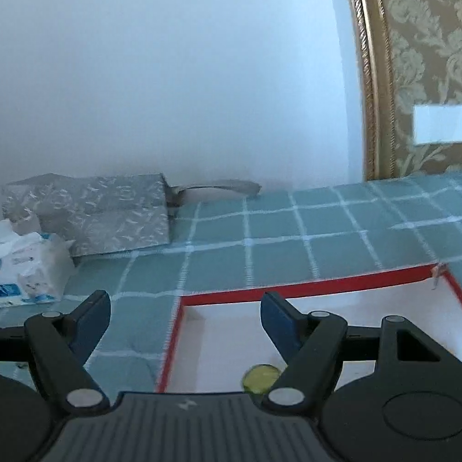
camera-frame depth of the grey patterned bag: The z-distance from the camera to the grey patterned bag is 545 mm.
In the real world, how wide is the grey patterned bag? The grey patterned bag is approximately 126 mm in width.
